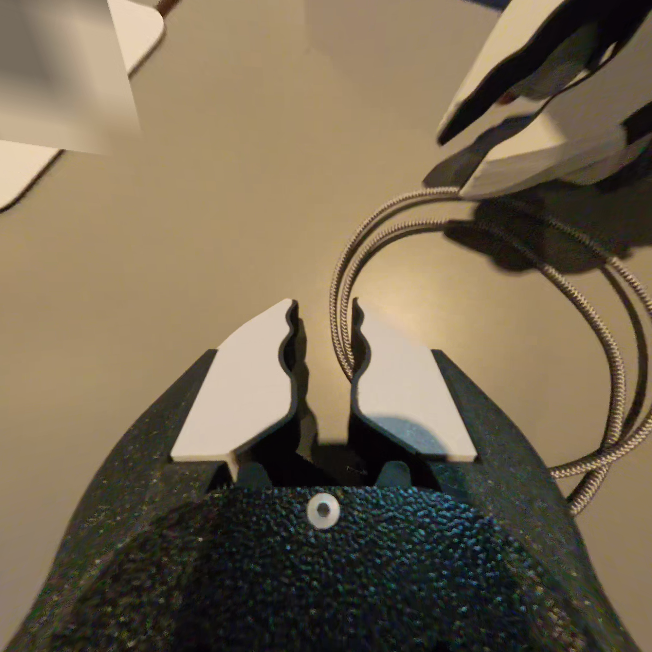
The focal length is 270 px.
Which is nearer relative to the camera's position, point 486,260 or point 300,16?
point 486,260

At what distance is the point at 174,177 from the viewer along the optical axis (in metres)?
0.199

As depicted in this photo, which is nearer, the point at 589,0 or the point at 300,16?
the point at 589,0

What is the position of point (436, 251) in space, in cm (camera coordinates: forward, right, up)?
(15.9, 6.4, 4.4)

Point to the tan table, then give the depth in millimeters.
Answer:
(247, 176), 190 millimeters

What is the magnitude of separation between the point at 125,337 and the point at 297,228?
129 millimetres

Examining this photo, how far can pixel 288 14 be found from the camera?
22.3 cm

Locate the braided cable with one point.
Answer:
(340, 317)

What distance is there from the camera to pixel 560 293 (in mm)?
145

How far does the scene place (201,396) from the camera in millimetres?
77

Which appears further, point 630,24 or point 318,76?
point 318,76

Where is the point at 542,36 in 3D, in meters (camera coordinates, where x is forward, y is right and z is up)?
(0.105, 0.083, 0.111)

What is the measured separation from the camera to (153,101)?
22.0 centimetres

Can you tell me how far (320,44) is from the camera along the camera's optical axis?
0.210 metres

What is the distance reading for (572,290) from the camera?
0.142 metres

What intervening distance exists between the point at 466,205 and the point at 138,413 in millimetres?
229

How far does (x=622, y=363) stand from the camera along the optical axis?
13.0 centimetres

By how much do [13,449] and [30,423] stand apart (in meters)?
0.016

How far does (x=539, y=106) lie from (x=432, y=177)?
81mm
